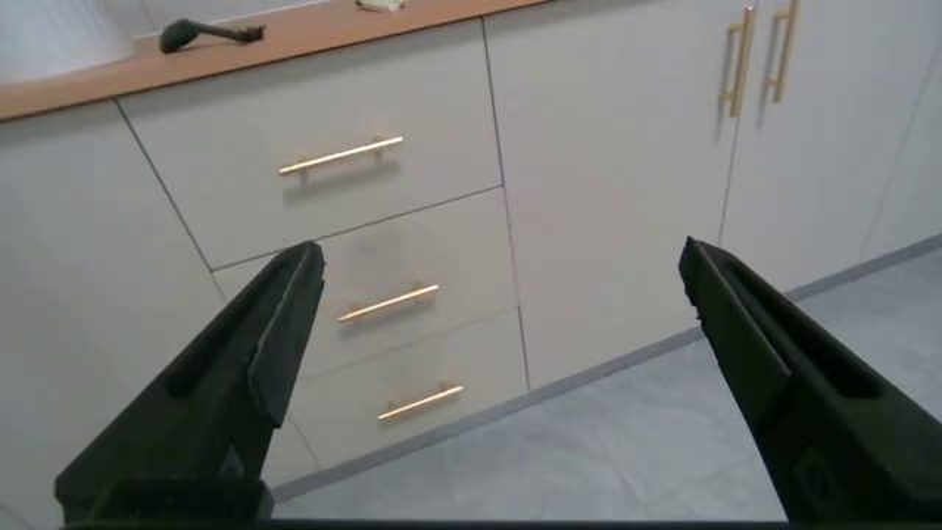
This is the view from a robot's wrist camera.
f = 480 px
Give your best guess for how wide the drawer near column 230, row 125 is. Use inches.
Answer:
Roughly 8.9 inches.
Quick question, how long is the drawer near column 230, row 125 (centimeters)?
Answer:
Looks like 41.4 centimeters.
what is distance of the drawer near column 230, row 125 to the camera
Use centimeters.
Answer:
Looks like 54.7 centimeters.
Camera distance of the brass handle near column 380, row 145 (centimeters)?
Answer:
Estimated at 60.4 centimeters.
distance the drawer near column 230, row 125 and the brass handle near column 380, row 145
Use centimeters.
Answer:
17.2 centimeters or so.
